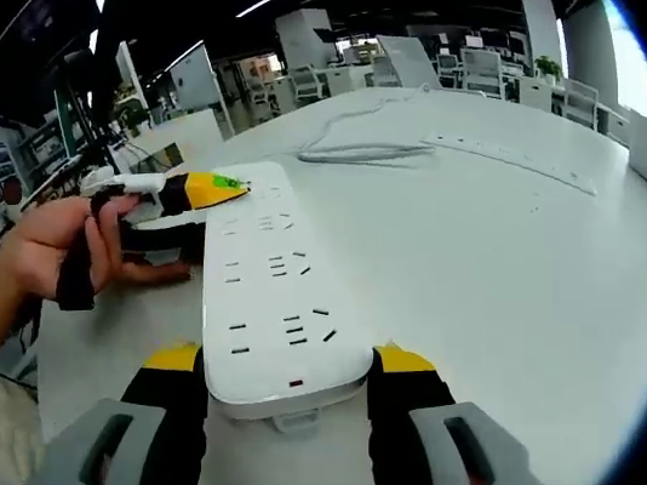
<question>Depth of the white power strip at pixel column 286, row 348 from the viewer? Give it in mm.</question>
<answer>98 mm</answer>
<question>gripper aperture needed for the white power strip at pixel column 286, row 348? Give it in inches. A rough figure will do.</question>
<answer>3 in</answer>
